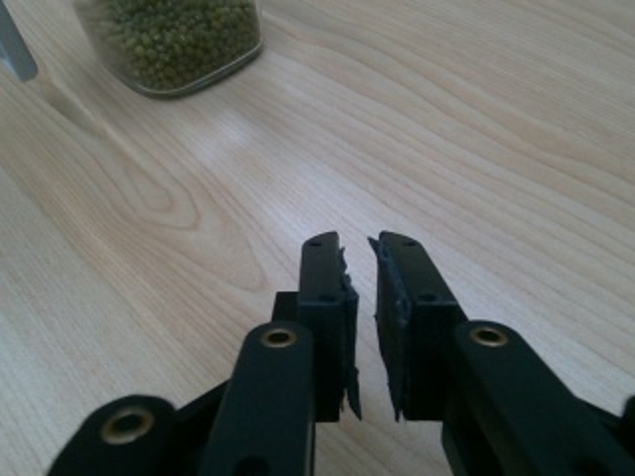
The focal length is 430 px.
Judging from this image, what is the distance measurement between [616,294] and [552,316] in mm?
26

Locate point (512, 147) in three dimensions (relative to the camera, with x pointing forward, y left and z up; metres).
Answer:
(0.182, -0.083, 0.038)

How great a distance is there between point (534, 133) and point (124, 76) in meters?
0.185

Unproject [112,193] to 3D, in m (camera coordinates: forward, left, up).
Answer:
(0.166, 0.079, 0.017)

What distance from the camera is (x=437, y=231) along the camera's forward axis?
6.23 inches

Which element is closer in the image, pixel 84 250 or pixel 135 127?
pixel 84 250

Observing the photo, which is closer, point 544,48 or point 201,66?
point 201,66

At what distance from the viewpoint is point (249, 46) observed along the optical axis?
0.205 m

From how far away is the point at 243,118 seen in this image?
0.622 ft

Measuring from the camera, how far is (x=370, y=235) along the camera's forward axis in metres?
0.157

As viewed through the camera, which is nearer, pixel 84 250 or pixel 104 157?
pixel 84 250

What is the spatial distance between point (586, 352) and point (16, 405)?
0.171 metres

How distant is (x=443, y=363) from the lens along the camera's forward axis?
74mm

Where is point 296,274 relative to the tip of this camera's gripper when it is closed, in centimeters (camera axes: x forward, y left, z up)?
(3.6, 1.7, -0.6)

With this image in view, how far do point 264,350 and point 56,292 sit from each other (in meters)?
0.110

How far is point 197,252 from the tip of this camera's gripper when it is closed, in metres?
0.066

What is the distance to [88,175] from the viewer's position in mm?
171

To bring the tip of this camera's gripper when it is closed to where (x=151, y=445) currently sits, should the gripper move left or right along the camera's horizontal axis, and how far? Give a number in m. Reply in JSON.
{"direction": "left", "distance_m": 0.030}

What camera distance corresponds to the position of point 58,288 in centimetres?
14.4

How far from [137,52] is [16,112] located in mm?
62

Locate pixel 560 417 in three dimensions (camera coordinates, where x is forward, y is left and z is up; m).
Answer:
(0.052, -0.029, -0.022)

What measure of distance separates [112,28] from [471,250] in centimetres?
16.9

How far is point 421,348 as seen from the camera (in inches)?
2.91

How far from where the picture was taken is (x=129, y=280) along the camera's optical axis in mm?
146

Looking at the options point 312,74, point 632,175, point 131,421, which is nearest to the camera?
point 131,421

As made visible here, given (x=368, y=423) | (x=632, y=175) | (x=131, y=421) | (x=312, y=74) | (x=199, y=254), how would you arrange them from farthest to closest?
(x=312, y=74) → (x=632, y=175) → (x=199, y=254) → (x=368, y=423) → (x=131, y=421)

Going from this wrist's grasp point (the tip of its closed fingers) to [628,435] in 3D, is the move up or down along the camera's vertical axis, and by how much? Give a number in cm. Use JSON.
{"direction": "down", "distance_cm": 1.9}
